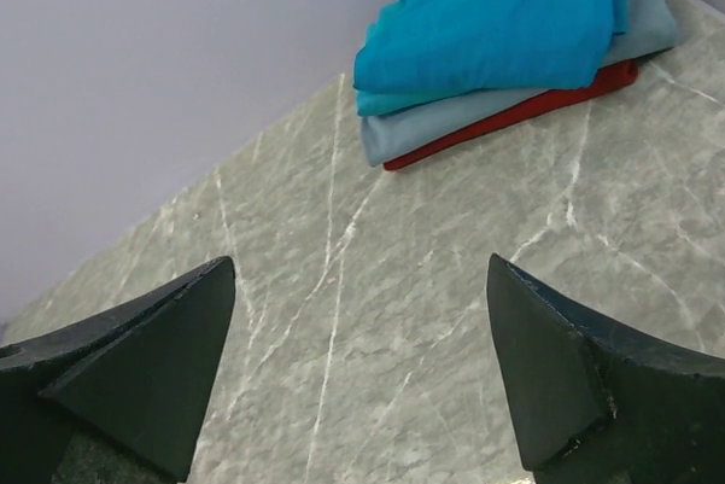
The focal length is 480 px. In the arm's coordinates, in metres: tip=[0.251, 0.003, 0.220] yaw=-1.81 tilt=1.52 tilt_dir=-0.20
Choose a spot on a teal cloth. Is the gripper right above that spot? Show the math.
Teal cloth: pixel (508, 4)
Going straight down, the gripper lands at: (559, 412)
Error right in the picture ≈ 0.050 m (as if seen from straight overhead; perspective puts the point's pixel left of the landing spot)
Error up in the picture ≈ 0.281 m
Picture right, in the arm's axes = (cos(yaw), sin(yaw)) = (cos(-1.81), sin(-1.81)) = (-0.237, -0.972)
Picture up, in the arm's axes = (-sin(yaw), cos(yaw)) = (0.972, -0.237)
Move = error right × picture right + error up × picture up = 0.050 × (-0.237, -0.972) + 0.281 × (0.972, -0.237) = (0.261, -0.115) m
New position = tip + move = (0.251, 0.003) + (0.261, -0.115) = (0.512, -0.112) m
Length of the move = √(0.261² + (-0.115)²) = 0.285 m
Lined up (within 0.02 m)? 0.285 ≥ 0.02, so no
